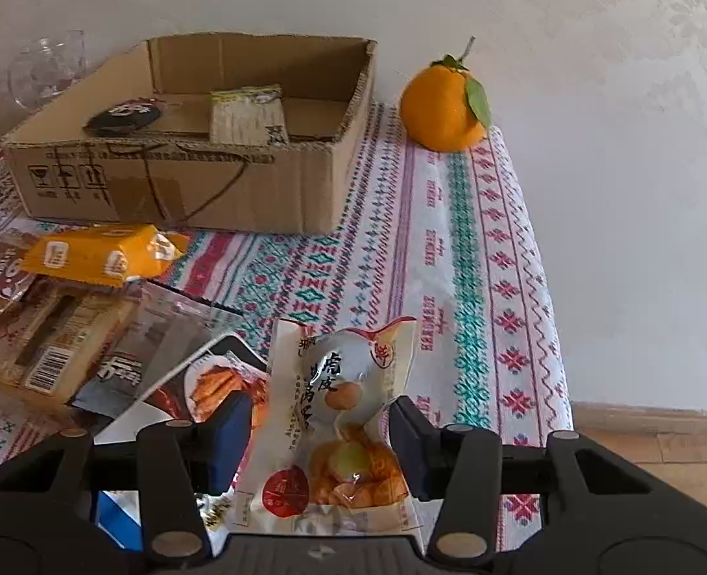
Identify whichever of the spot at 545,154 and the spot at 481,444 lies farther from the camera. the spot at 545,154
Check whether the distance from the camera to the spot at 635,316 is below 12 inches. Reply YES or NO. NO
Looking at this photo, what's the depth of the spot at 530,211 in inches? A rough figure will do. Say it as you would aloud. twenty-two inches
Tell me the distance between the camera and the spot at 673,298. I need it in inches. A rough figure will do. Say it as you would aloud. twenty-four inches
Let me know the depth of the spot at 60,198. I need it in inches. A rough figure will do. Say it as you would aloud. twelve inches
